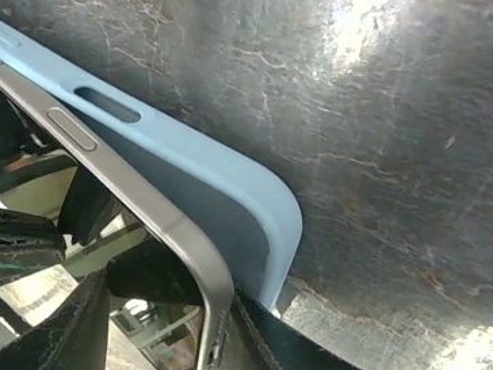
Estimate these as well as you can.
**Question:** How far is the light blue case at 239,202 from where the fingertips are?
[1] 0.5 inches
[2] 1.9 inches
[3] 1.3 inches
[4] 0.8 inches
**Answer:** 2

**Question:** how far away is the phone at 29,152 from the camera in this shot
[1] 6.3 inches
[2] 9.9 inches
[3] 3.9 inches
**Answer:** 1

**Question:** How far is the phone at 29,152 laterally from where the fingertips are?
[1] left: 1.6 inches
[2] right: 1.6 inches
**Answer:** 1

